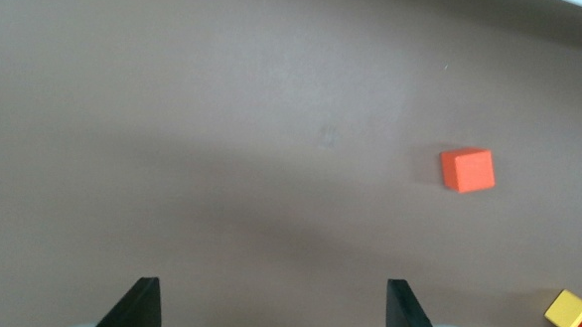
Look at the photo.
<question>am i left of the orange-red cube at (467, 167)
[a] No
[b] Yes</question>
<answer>[b] Yes</answer>
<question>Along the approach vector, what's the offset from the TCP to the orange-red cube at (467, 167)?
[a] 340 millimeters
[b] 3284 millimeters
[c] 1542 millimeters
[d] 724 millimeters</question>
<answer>[a] 340 millimeters</answer>
